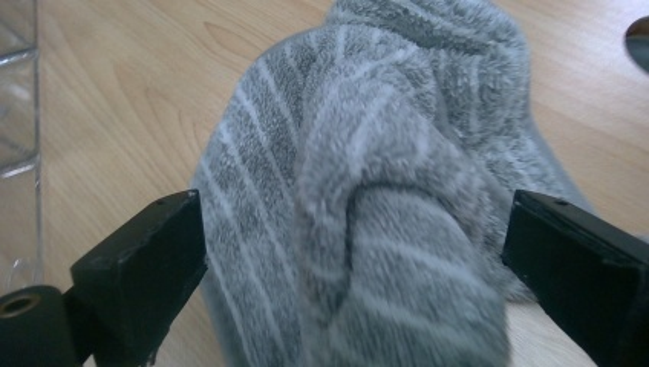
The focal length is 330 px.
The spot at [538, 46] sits 180 mm from the camera.
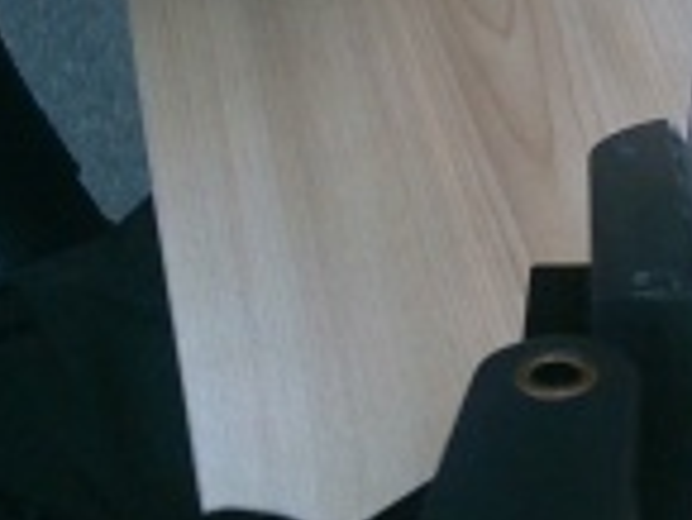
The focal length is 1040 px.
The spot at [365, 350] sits 255 mm from the camera.
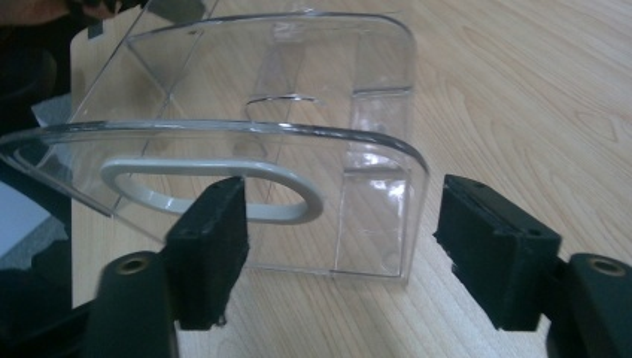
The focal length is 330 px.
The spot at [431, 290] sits 189 mm from the camera.
